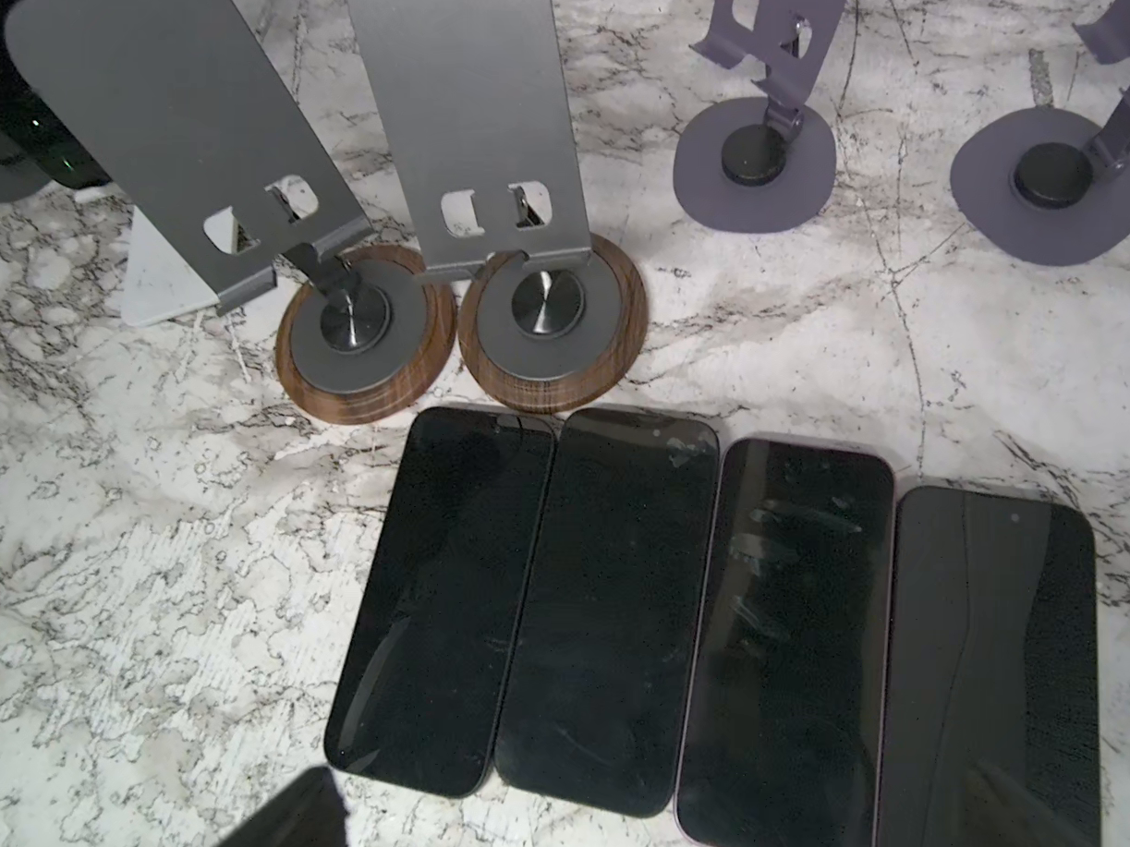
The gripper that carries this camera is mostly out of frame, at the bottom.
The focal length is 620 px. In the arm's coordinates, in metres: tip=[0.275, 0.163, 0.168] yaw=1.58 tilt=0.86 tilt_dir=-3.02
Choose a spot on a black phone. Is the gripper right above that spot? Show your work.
Black phone: at (611, 611)
Spot straight below the gripper: (686, 757)
Offset right in the image ≈ -0.029 m
Offset up in the image ≈ 0.050 m
Image right, in the arm's axes = (cos(yaw), sin(yaw)) = (cos(1.58), sin(1.58)) = (-0.009, 1.000)
Image up, in the arm's axes = (-sin(yaw), cos(yaw)) = (-1.000, -0.009)
Move = offset right × image right + offset up × image up = -0.029 × (-0.009, 1.000) + 0.050 × (-1.000, -0.009) = (-0.050, -0.029) m
Goal = tip + move = (0.275, 0.163) + (-0.050, -0.029) = (0.225, 0.134) m
Length of the move = √((-0.050)² + (-0.029)²) = 0.058 m
Lined up (within 0.02 m)? 0.058 ≥ 0.02, so no
